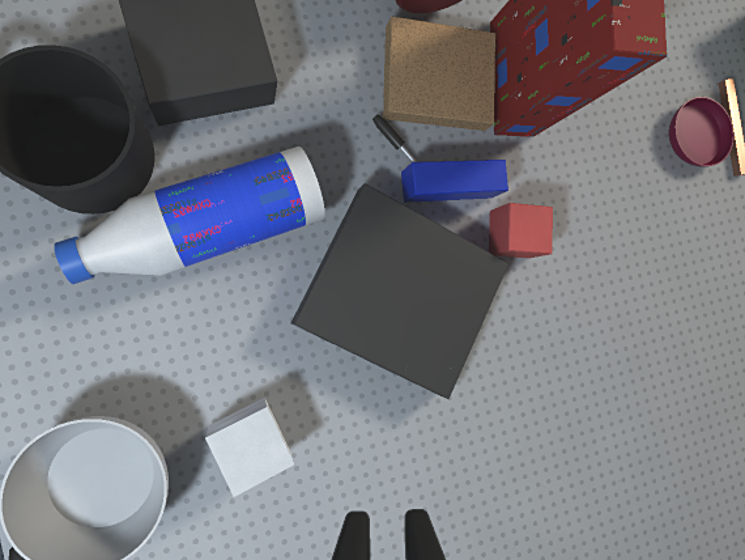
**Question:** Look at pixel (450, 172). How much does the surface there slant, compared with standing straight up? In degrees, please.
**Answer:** Roughly 90°.

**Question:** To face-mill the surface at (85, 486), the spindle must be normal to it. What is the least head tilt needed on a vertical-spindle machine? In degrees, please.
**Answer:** Roughly 0°.

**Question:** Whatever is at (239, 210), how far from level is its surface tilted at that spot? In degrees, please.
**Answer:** Roughly 14°.

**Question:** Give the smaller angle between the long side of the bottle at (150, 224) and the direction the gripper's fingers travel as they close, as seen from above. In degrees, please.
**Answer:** Roughly 20°.

